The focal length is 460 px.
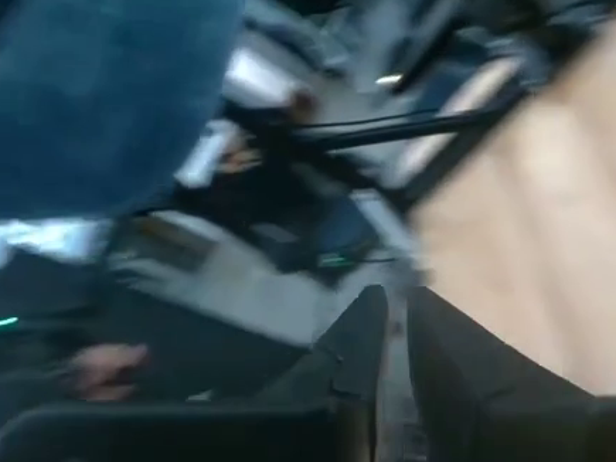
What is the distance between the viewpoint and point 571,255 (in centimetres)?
46.9

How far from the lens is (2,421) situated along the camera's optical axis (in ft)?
6.116

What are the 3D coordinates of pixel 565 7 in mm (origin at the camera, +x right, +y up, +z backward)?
(352, 305, -586)

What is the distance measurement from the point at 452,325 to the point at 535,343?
453 millimetres

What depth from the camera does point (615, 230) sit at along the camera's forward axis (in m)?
0.434

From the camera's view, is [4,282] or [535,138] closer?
[535,138]

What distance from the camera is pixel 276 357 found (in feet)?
9.186

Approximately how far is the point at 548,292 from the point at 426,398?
0.459 meters

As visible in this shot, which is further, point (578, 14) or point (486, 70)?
point (486, 70)

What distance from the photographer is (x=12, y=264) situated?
7.353 ft

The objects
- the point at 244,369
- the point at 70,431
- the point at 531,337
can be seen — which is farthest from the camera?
the point at 244,369

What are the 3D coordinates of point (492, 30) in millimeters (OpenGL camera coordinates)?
(257, 280, -611)

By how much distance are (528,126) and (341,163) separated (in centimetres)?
30.7

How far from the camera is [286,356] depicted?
2840mm

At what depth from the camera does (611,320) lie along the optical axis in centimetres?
39.8

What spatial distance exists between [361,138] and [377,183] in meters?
0.108

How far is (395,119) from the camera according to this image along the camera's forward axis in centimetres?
75.0

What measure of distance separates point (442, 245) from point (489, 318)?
0.586 ft

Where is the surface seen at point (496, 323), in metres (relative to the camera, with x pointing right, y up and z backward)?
(0.226, -0.111, -0.528)

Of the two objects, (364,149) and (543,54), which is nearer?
(543,54)

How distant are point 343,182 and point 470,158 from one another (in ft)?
0.723

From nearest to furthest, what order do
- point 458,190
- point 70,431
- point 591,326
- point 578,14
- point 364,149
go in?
point 70,431 < point 591,326 < point 578,14 < point 458,190 < point 364,149

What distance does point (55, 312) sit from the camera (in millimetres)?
2193
